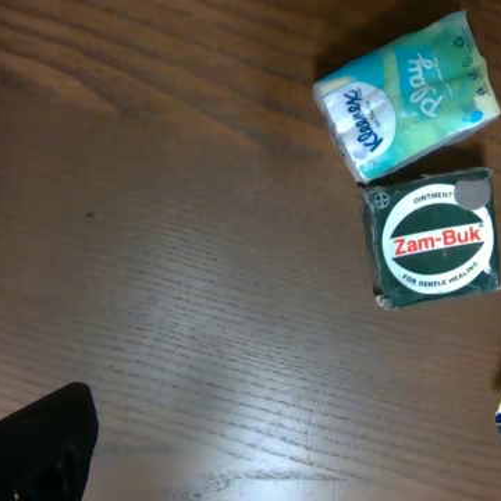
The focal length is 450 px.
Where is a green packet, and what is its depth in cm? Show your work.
Position in the image: (407, 99)
Edge pixels: (332, 135), (485, 63)
Span in pixels = √((485 − 332)² + (135 − 63)²) = 169 px
True span ≈ 7.6 cm
Distance = focal length × true span / span in pixels = 450 × 7.6 / 169 = 20.2 cm
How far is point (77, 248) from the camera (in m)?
0.244
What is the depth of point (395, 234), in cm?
22.3
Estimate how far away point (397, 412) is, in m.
0.269
